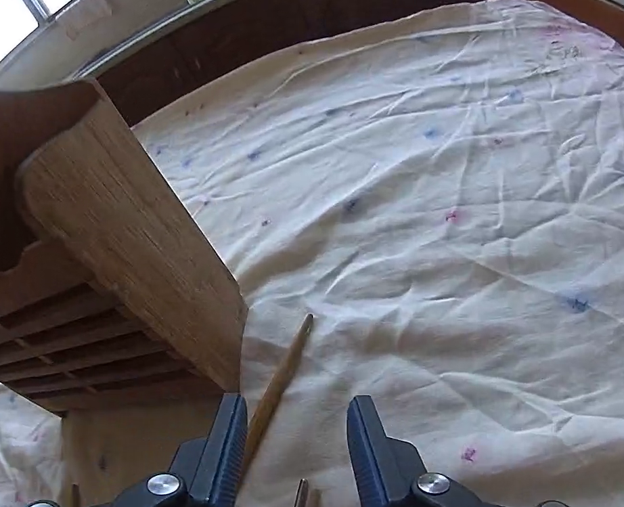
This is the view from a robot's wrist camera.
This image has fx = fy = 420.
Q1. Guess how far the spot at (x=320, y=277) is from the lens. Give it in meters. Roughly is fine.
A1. around 0.22m

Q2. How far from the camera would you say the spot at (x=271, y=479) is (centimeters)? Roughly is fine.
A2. around 15cm

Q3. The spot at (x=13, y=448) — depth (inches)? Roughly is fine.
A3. around 8in

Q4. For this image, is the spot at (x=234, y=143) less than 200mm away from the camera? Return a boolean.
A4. false

